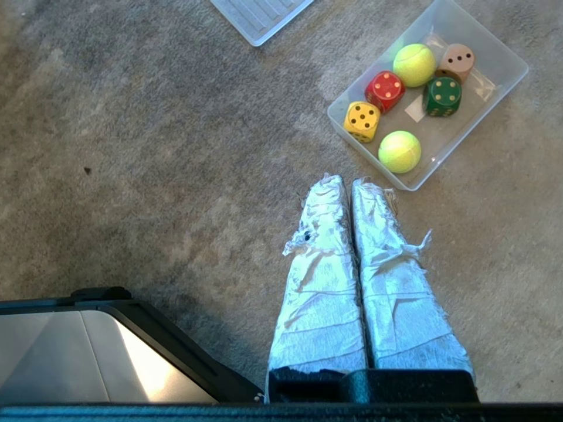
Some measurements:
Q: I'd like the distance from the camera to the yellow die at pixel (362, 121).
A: About 571 millimetres.
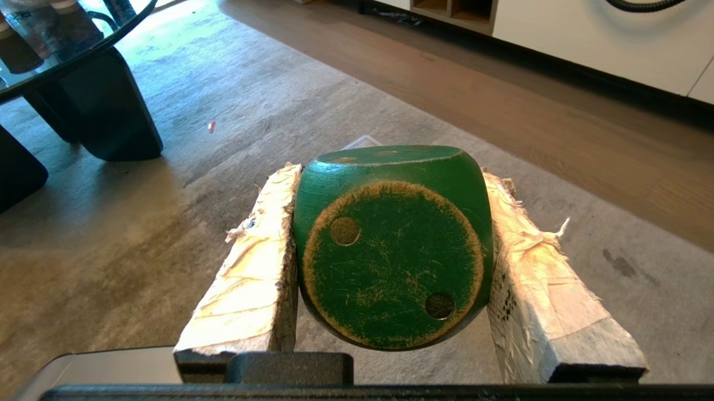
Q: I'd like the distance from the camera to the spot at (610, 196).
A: About 900 millimetres.
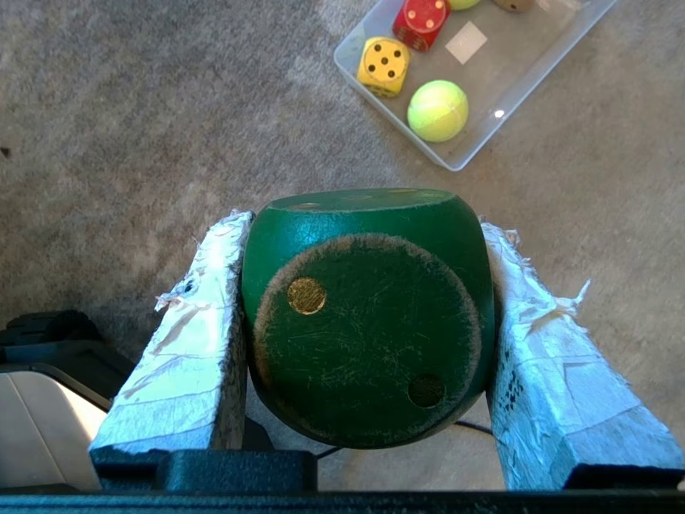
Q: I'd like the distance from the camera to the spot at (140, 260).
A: About 559 millimetres.
